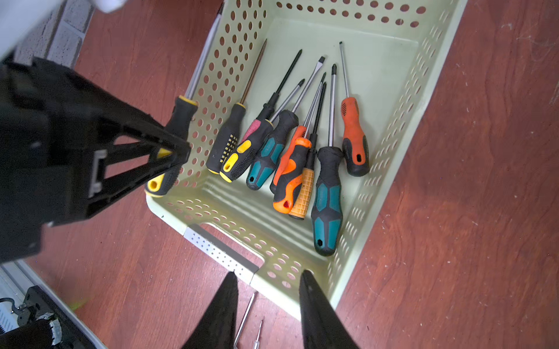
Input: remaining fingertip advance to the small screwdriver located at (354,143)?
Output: 13.9 centimetres
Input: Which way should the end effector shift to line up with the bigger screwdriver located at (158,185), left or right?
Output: Left
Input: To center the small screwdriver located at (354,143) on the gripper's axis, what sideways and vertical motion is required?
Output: 8.6 centimetres right, 2.0 centimetres up
